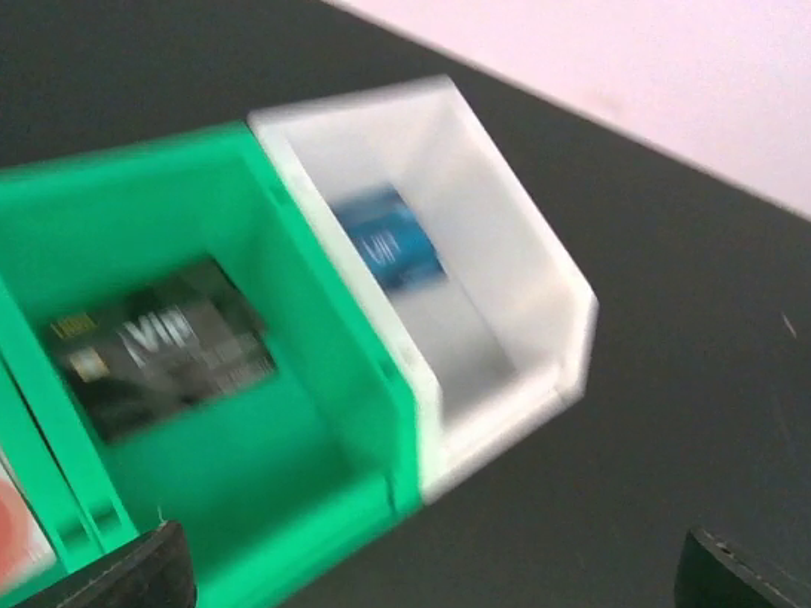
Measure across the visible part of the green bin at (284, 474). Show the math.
True size ≈ 18.7 cm
Edge pixels: (63, 161), (320, 571)
Size in the image = sqrt((320 - 63)^2 + (571 - 161)^2) = 484 px
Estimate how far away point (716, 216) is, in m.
0.519
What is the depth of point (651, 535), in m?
0.360
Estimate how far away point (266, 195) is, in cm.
24.5
